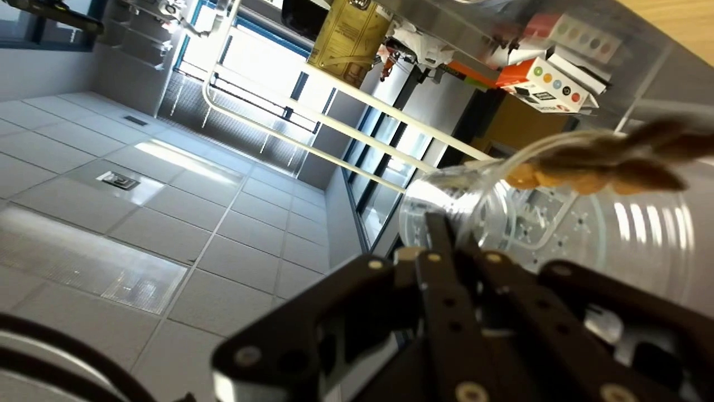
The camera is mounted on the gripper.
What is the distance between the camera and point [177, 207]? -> Somewhere near 3.74 m.
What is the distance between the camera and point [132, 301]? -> Somewhere near 2.46 m.
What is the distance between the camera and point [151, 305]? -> Somewhere near 2.51 m.
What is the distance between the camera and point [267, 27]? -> Somewhere near 5.86 m.
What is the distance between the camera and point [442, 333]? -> Somewhere near 0.09 m.
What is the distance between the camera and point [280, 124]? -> Somewhere near 6.17 m.
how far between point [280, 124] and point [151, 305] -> It's about 4.09 m.
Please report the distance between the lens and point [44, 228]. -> That's 2.65 m.
